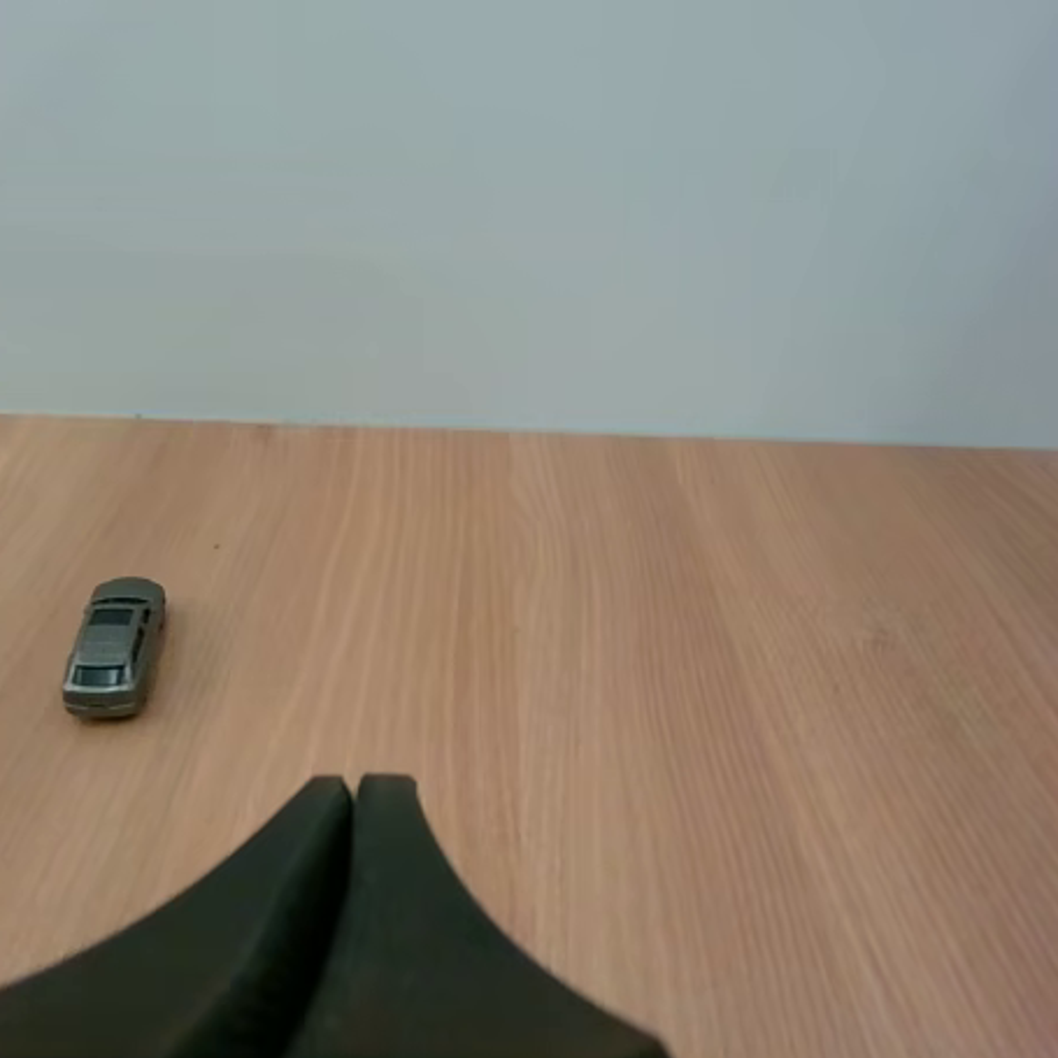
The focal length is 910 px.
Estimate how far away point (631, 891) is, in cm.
25.2
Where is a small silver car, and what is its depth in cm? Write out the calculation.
Pixel: (115, 656)
Edge pixels: (78, 639), (157, 659)
Apparent size = sqrt((157 - 78)^2 + (659 - 639)^2) = 81 px
True size ≈ 2.6 cm
Distance = focal length * true size / apparent size = 910 * 2.6 / 81 = 29.2 cm
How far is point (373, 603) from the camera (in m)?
0.357
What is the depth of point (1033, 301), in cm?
43.7
